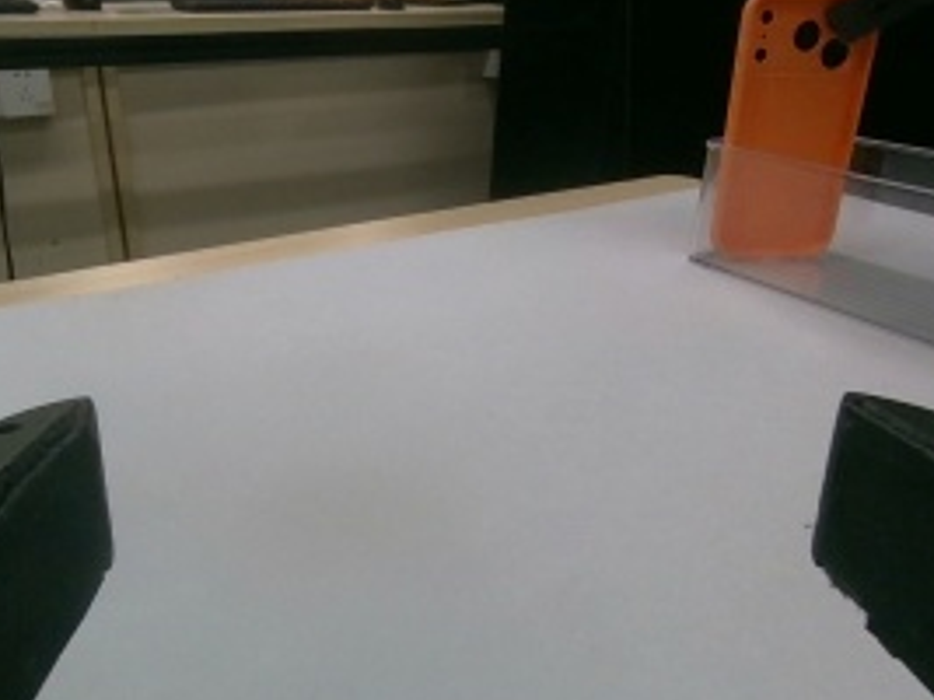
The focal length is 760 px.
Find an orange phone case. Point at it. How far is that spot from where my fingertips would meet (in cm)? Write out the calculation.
Where the fingertips would meet: at (451, 429), depth ≈ 11.4 cm
Orange phone case: at (799, 82), depth ≈ 44.2 cm
Ahead = object depth − fingertip depth = 44.2 − 11.4 = 32.8 cm
Right of the fingertips ≈ 23.2 cm
Down from the fingertips ≈ -18.1 cm
Total distance = √(ahead² + right² + down²) = √(32.8² + 23.2² + (-18.1)²) = 44.1 cm
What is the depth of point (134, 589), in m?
0.222
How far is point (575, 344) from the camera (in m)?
0.371
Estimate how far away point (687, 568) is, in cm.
23.4
